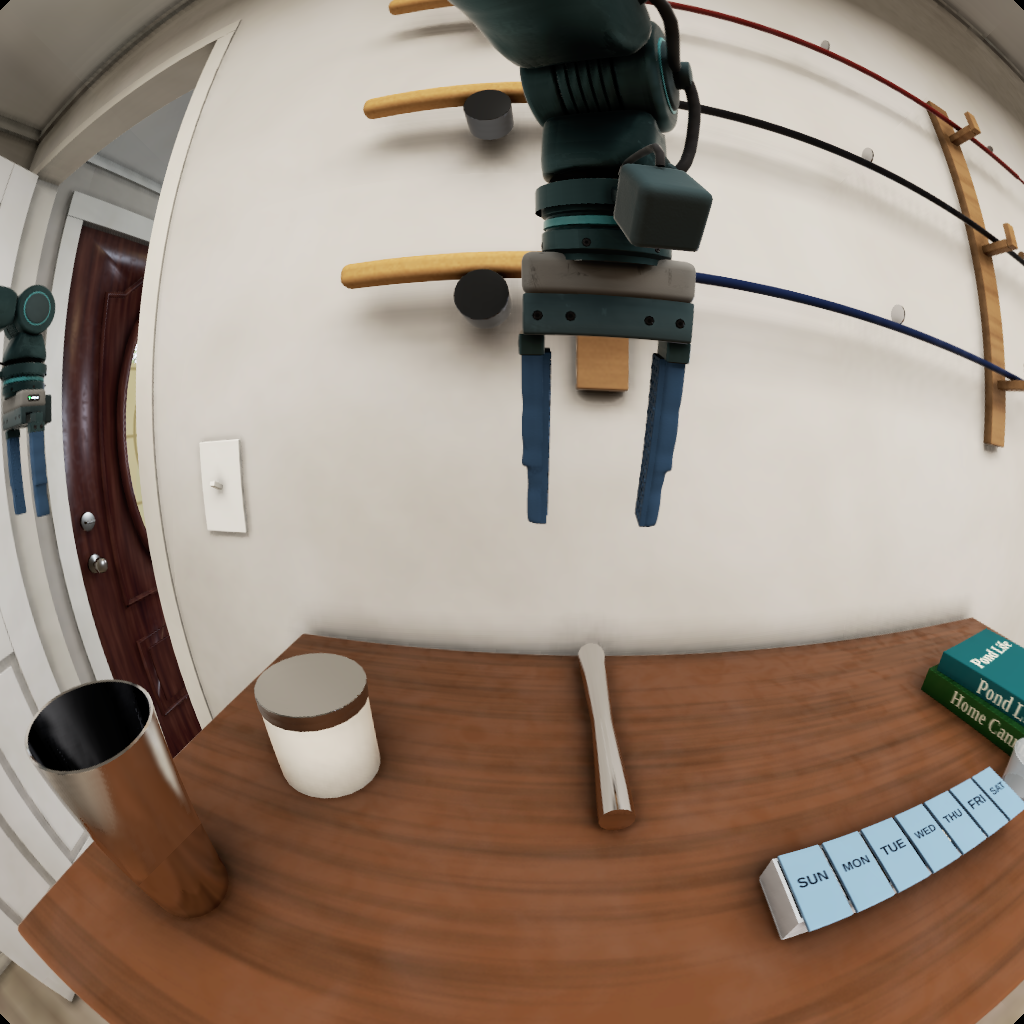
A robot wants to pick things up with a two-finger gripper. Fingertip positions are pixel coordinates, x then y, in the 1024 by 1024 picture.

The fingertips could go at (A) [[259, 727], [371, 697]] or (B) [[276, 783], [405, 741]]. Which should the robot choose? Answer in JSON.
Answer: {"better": "A", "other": "slips"}

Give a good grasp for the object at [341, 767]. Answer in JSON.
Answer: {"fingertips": [[259, 726], [376, 704]]}

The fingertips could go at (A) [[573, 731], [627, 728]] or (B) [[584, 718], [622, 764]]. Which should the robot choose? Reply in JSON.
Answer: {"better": "A", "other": "too_narrow"}

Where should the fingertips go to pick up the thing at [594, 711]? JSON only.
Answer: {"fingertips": [[576, 727], [623, 726]]}

